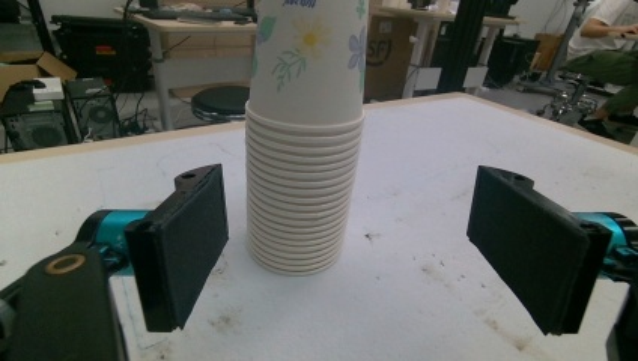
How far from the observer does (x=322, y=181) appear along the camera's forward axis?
0.19 metres

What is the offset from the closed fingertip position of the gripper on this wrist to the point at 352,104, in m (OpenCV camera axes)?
(0.009, -0.049, 0.064)

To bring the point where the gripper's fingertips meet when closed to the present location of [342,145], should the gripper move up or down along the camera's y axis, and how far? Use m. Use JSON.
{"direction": "up", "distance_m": 0.027}

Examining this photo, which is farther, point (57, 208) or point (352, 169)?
point (57, 208)

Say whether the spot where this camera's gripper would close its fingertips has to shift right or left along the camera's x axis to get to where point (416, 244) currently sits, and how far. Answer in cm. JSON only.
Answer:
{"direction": "right", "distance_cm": 6.8}

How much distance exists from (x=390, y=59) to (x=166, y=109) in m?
1.76

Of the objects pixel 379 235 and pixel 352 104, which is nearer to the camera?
pixel 352 104

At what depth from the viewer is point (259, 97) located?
0.573 feet

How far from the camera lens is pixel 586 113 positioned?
2.66 metres

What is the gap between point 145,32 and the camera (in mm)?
2250

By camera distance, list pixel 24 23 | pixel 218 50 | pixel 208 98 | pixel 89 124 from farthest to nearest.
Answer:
1. pixel 24 23
2. pixel 218 50
3. pixel 89 124
4. pixel 208 98

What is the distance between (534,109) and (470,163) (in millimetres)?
3265

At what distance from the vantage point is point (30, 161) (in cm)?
31.2

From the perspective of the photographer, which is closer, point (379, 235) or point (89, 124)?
point (379, 235)

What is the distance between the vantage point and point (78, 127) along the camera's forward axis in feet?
4.44

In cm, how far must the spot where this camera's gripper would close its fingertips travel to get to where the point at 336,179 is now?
8.0

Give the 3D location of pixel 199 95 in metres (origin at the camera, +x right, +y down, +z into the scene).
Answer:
(-0.438, -0.310, 1.191)

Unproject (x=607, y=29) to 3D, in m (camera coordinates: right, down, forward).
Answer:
(1.929, -1.012, 2.178)

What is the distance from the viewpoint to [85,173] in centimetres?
30.3

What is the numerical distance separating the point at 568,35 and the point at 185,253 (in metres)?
4.70

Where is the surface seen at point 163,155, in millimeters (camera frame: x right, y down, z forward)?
(-166, -26, 347)

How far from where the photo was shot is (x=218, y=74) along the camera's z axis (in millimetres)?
1839

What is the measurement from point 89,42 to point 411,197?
103.48 inches

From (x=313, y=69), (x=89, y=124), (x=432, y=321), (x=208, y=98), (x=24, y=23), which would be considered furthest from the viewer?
(x=24, y=23)

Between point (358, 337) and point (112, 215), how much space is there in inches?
6.00

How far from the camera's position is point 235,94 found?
1.26 meters

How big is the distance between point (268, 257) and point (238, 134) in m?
0.23
